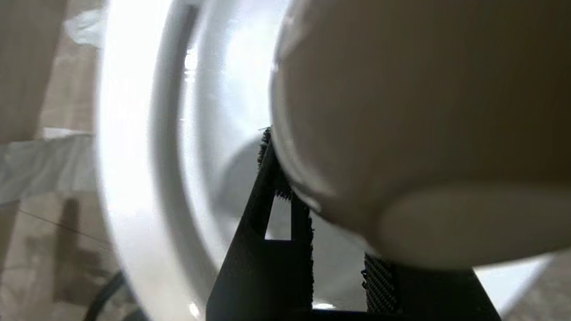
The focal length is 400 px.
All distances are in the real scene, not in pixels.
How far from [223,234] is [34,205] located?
23.29 inches

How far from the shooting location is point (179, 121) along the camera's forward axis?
331 millimetres

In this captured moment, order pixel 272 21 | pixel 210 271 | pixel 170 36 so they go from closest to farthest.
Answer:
pixel 170 36 → pixel 210 271 → pixel 272 21

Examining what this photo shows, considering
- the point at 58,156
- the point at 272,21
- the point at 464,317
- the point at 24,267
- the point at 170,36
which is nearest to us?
the point at 464,317

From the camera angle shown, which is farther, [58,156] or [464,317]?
[58,156]

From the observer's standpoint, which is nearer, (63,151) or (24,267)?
(63,151)

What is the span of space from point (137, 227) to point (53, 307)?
656 mm

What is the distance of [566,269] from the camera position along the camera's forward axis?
0.70 meters

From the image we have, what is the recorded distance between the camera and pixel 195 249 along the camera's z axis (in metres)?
0.33

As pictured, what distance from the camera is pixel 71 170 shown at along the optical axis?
0.64 m

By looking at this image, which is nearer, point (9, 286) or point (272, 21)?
point (272, 21)

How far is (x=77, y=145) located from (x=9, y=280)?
375mm

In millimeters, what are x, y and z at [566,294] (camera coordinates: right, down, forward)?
(504, 241, 703)

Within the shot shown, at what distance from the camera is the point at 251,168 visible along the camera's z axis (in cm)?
40.9

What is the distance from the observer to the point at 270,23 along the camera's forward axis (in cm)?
39.6

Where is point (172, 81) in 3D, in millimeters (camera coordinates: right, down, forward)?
(-86, -60, 302)

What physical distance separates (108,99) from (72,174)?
1.405 ft

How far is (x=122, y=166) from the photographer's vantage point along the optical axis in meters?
0.29

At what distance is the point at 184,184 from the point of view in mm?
339

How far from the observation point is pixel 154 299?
30.8cm

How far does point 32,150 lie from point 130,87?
364mm

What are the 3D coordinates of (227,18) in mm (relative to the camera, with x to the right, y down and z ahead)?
(-52, -128, 353)

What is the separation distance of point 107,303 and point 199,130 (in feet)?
1.94
